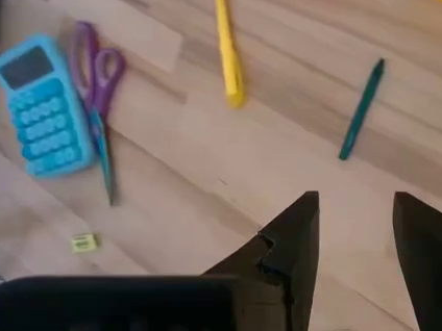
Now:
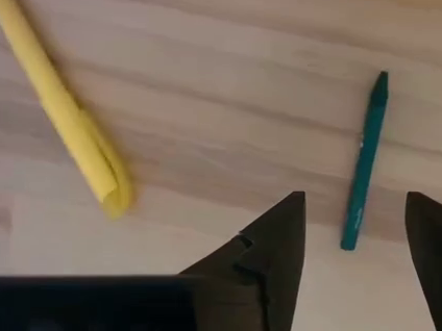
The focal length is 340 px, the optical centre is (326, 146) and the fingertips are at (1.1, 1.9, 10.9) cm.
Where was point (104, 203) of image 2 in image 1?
[229, 98]
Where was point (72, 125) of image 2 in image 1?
[228, 56]
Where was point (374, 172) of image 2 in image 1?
[366, 116]
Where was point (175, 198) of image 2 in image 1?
[262, 107]
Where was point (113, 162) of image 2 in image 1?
[239, 81]
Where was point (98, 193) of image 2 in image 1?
[228, 91]
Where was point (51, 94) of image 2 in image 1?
[224, 39]
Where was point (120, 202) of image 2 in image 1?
[236, 101]
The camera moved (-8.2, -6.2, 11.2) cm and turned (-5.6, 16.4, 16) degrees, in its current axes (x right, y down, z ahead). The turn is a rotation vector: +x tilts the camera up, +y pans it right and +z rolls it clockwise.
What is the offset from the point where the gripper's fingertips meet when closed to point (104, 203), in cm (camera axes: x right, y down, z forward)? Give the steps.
Same point in image 1: (229, 98)
Lens distortion: small
Without the rotation = (229, 98) rotated by (5.6, -16.4, -16) degrees = (93, 103)
Disparity in y = 103 - 203 = -100 px
Pixels from centre = 103 - 146 = -43 px
Depth = (focal length × move down - pixels from centre × move ahead) / disparity = (340 × (-6.2) - (-43) × 11.2) / (-100) = (-2108 - (-481.6)) / (-100) = -1626.4 / (-100) = 16.3 cm
Right of the camera ≈ -10.8 cm
Down from the camera ≈ 2.8 cm
Offset = (right, down, depth) - fingertips = (-10.8, 2.8, 16.3) - (1.1, 1.9, 10.9) = (-11.9, 0.9, 5.4) cm
Between the fingers? no
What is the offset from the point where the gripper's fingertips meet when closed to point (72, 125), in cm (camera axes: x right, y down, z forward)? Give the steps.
Same point in image 1: (228, 56)
Lens distortion: small
Without the rotation = (228, 56) rotated by (5.6, -16.4, -16) degrees = (74, 55)
Disparity in y = 55 - 125 = -70 px
Pixels from centre = 55 - 146 = -91 px
Depth = (focal length × move down - pixels from centre × move ahead) / disparity = (340 × (-6.2) - (-91) × 11.2) / (-70) = (-2108 - (-1019.2)) / (-70) = -1088.8 / (-70) = 15.6 cm
Right of the camera ≈ -11.8 cm
Down from the camera ≈ -1.0 cm
Offset = (right, down, depth) - fingertips = (-11.8, -1.0, 15.6) - (1.1, 1.9, 10.9) = (-12.9, -2.9, 4.7) cm
Between the fingers? no
